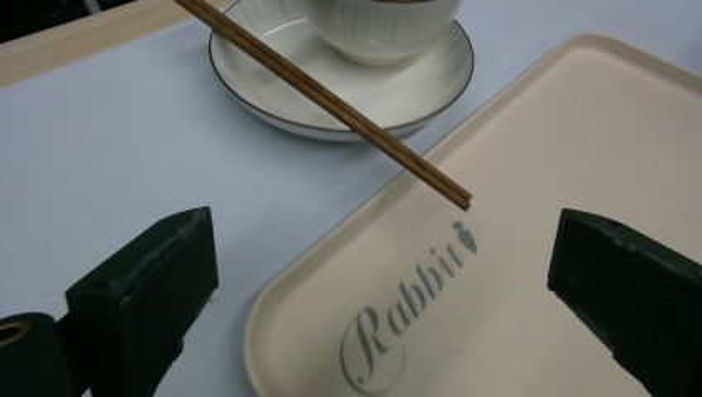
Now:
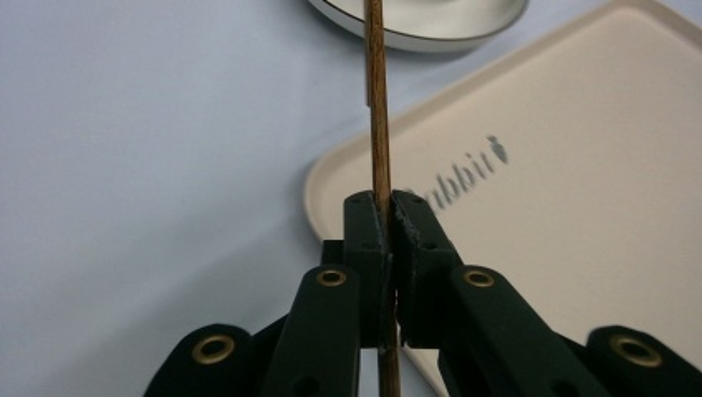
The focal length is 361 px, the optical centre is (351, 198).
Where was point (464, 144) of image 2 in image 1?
[427, 239]
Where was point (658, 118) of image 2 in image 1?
[635, 166]
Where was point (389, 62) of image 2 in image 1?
[339, 154]
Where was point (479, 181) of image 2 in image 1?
[447, 281]
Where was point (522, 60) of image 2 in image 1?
[480, 125]
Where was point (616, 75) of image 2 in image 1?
[583, 123]
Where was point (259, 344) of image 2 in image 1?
on the gripper
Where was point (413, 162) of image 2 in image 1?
[371, 272]
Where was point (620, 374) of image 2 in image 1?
on the gripper
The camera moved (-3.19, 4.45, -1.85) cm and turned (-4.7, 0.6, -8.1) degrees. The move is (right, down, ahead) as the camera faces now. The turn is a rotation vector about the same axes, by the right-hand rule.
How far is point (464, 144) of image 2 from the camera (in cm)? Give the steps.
Match in image 1: (427, 239)
Lens distortion: small
Without the rotation = (427, 239) rotated by (4.7, -0.6, 8.1) degrees = (418, 219)
Disparity in y = 219 − 144 = 75 px
Pixels from centre = 219 − 198 = 21 px
Depth = (focal length × move down − pixels from centre × move ahead) ÷ disparity = (361 × 4.45 − 21 × (-1.85)) ÷ 75 = (1606.45 − (-38.85)) ÷ 75 = 1645.3 ÷ 75 = 21.9 cm
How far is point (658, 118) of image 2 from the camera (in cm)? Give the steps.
Match in image 1: (635, 166)
Lens distortion: small
Without the rotation = (635, 166) rotated by (4.7, -0.6, 8.1) degrees = (634, 177)
Disparity in y = 177 − 118 = 59 px
Pixels from centre = 177 − 198 = -21 px
Depth = (focal length × move down − pixels from centre × move ahead) ÷ disparity = (361 × 4.45 − (-21) × (-1.85)) ÷ 59 = (1606.45 − 38.85) ÷ 59 = 1567.6 ÷ 59 = 26.6 cm
